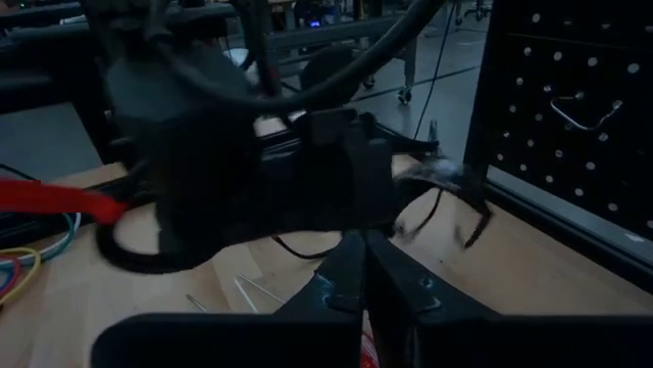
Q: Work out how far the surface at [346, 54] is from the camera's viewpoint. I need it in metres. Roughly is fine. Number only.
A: 0.23
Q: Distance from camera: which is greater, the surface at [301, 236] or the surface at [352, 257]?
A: surface at [301, 236]
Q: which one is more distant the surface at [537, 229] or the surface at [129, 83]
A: surface at [537, 229]
